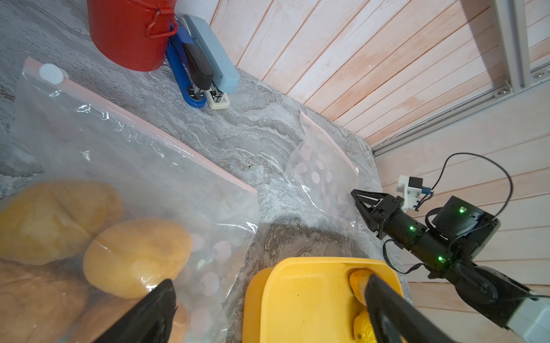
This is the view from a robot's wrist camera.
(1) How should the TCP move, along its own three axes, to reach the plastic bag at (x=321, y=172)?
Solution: 127 millimeters to the right, 119 millimeters down, 363 millimeters forward
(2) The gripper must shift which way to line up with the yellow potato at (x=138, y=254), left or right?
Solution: Left
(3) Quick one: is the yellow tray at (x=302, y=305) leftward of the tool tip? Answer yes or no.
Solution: No
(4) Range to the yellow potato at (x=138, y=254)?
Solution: About 151 millimeters
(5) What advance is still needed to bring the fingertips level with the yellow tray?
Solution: About 129 millimeters
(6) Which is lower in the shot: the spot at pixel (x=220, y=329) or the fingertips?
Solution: The spot at pixel (x=220, y=329)
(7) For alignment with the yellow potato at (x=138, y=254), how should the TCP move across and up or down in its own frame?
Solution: 103 millimeters to the left, 32 millimeters down
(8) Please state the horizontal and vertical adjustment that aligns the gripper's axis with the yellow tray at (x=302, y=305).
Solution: 53 millimeters to the right, 233 millimeters down
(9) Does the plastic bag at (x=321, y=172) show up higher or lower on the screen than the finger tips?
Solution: Higher
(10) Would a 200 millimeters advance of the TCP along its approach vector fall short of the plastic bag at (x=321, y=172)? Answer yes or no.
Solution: Yes
